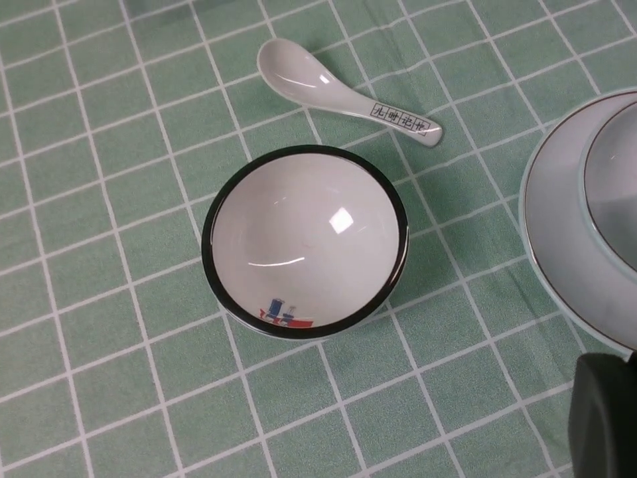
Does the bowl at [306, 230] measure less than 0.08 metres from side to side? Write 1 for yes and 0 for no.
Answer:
0
